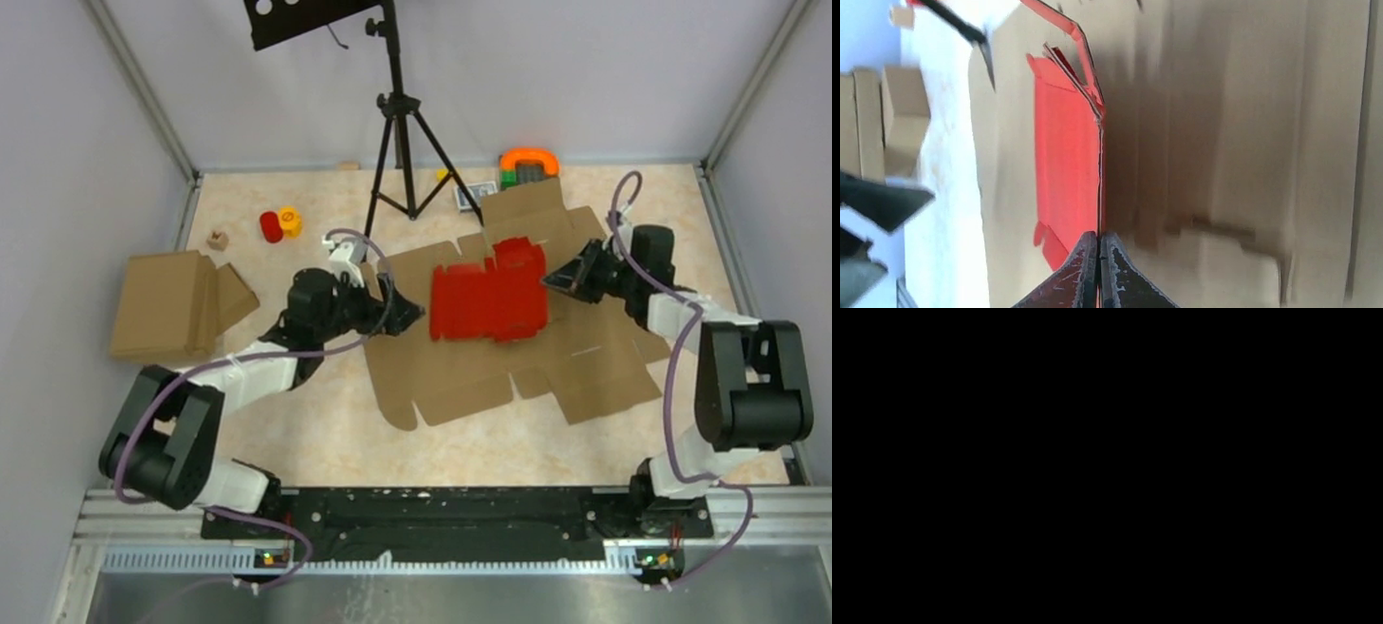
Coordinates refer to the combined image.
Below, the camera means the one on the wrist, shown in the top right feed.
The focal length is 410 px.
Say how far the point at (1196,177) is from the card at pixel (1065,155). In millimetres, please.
Around 107 mm

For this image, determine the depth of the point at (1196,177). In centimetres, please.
Around 22.5 cm

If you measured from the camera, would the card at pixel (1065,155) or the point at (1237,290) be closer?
The point at (1237,290)

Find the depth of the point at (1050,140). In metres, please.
Around 0.328 m

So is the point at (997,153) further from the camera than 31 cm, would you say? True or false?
True

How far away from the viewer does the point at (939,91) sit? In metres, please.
Around 0.585 m

